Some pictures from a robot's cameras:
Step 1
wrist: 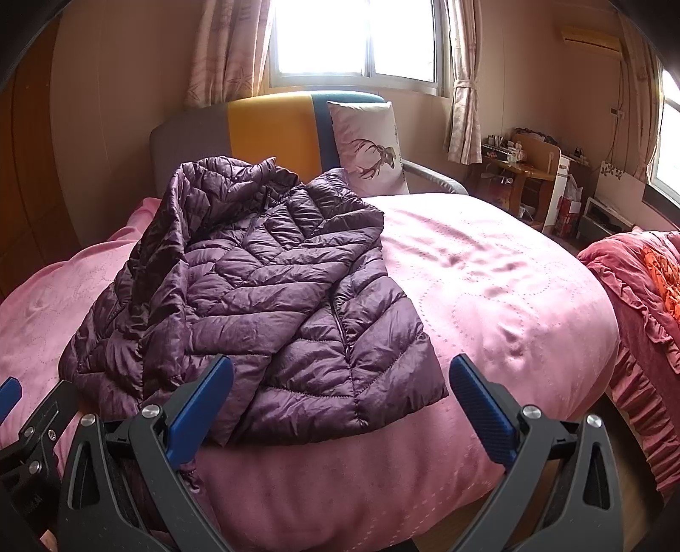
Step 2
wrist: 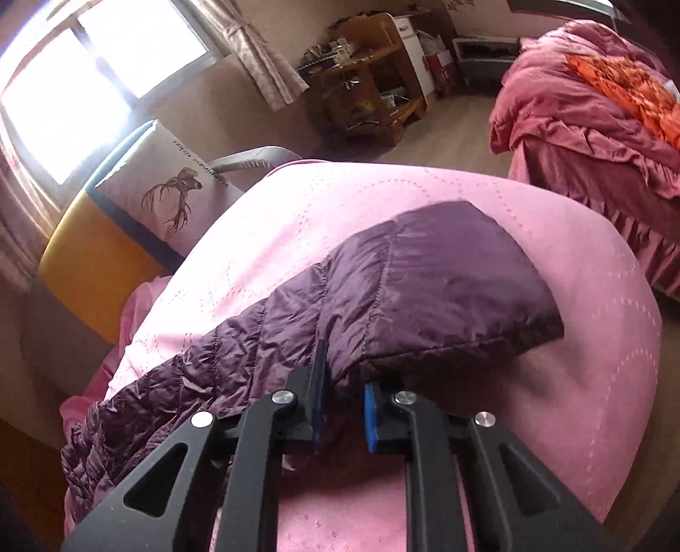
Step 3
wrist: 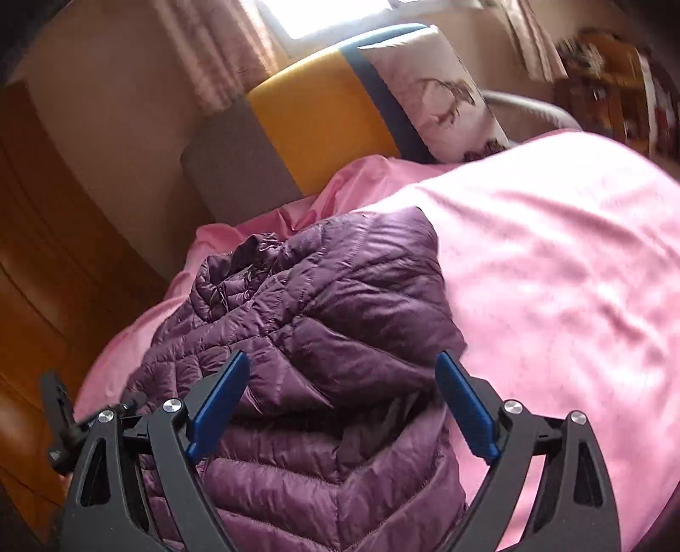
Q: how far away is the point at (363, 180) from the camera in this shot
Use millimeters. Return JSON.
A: {"value_mm": 755}
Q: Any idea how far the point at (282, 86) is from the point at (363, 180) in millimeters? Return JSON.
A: {"value_mm": 473}
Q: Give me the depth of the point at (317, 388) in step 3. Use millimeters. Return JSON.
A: {"value_mm": 184}
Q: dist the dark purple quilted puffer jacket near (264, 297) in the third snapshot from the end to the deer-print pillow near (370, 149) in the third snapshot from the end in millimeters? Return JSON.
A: {"value_mm": 1000}
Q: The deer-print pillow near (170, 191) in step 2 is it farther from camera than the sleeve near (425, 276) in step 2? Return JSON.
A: {"value": true}
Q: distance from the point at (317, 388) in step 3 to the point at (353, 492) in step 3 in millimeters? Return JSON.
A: {"value_mm": 82}
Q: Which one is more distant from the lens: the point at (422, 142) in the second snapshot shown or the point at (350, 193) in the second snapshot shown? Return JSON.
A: {"value": "point at (422, 142) in the second snapshot shown"}
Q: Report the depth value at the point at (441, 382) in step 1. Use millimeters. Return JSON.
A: {"value_mm": 178}
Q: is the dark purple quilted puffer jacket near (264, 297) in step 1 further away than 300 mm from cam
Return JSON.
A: {"value": false}
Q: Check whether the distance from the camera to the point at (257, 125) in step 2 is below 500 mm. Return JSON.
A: {"value": false}
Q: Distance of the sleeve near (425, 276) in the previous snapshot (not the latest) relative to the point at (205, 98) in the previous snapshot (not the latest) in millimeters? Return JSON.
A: {"value_mm": 1451}
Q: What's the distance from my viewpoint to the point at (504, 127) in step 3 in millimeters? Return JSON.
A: {"value_mm": 690}
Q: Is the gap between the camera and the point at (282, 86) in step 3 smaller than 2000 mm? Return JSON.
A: {"value": true}
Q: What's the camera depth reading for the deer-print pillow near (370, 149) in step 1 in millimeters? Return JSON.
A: {"value_mm": 1021}
